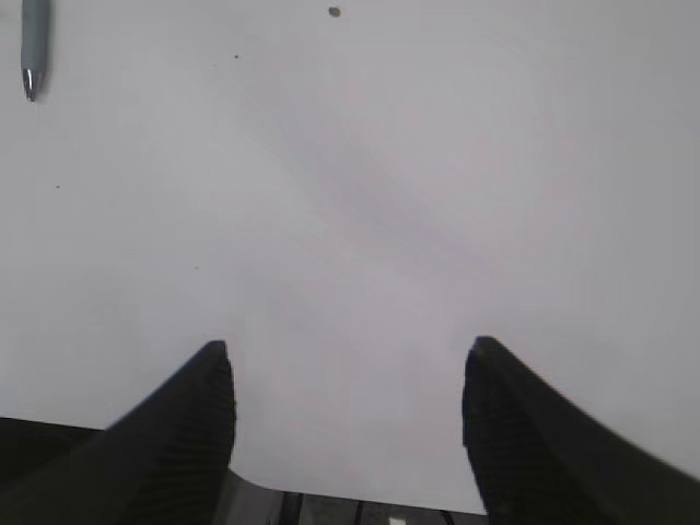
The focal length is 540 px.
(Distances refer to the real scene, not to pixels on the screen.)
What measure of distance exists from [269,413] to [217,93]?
19.1cm

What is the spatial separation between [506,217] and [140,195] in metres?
0.213

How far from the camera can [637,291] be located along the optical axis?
0.326 metres

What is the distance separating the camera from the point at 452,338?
0.324 metres

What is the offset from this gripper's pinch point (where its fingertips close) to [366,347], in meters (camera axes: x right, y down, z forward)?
(0.010, 0.038, 0.202)

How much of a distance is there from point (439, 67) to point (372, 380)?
0.616ft

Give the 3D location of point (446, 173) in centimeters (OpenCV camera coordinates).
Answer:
(5.5, -4.1, 31.3)

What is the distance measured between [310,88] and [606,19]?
0.568ft

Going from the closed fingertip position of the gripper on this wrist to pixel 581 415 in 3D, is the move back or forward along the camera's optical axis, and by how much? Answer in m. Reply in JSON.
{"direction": "back", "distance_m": 0.035}

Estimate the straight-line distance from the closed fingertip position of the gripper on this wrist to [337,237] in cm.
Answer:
19.6

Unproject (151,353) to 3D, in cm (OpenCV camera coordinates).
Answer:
(-11.9, 6.6, 31.9)

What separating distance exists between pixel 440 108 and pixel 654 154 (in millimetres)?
129

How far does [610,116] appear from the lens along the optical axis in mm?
314

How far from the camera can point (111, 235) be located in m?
0.310

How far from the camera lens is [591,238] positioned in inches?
12.66

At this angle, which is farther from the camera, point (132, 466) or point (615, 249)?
point (615, 249)

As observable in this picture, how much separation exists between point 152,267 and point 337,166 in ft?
0.400

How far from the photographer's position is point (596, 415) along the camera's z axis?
1.096ft

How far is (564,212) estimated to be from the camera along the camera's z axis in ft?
1.047

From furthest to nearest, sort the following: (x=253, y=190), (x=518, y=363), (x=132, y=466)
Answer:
1. (x=253, y=190)
2. (x=518, y=363)
3. (x=132, y=466)

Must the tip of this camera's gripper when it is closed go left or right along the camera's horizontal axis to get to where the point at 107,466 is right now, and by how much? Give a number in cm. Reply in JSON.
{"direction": "left", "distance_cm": 3.1}

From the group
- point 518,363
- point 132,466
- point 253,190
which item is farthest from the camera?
point 253,190

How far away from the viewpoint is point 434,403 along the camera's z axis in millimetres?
328

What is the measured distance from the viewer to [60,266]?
1.019 ft

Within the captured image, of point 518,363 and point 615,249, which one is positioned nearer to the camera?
point 518,363

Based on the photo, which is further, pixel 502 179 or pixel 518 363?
pixel 502 179

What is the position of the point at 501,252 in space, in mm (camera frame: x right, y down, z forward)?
(89, 6, 320)
